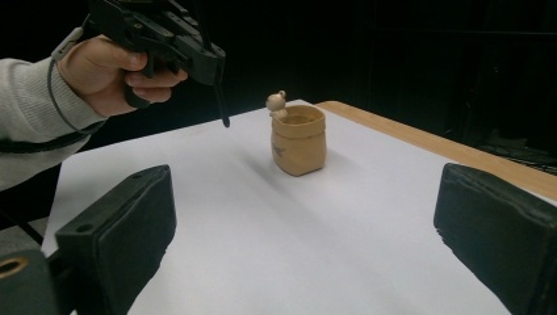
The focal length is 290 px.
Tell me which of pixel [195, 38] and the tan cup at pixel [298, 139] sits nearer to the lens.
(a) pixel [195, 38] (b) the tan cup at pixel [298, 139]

(a) pixel [195, 38]

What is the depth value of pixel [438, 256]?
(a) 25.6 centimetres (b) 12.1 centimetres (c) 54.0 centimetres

(a) 25.6 centimetres

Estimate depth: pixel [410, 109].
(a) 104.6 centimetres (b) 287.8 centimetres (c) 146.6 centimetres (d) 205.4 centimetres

(c) 146.6 centimetres

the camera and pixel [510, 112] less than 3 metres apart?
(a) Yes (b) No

(a) Yes

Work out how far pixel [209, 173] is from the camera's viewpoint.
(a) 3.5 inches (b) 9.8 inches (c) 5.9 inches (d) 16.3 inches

(d) 16.3 inches

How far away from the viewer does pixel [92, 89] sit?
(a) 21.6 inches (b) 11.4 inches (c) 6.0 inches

(b) 11.4 inches

